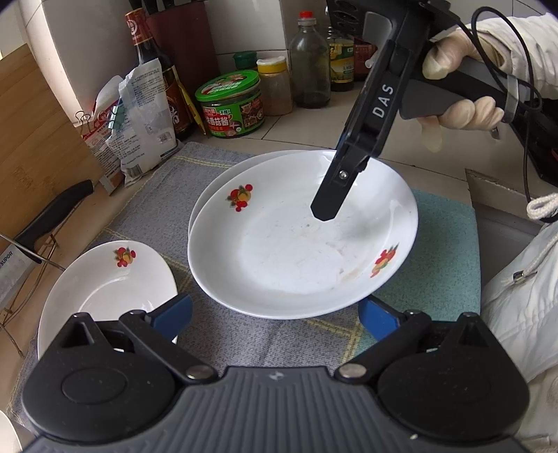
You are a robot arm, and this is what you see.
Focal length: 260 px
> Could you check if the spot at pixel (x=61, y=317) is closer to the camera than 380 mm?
yes
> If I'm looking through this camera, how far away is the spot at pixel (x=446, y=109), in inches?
6.1 in.
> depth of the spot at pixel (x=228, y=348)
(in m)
Looks like 0.188 m.
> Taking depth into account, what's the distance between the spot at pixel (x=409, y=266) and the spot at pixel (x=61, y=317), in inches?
Best guess: 13.8 in.
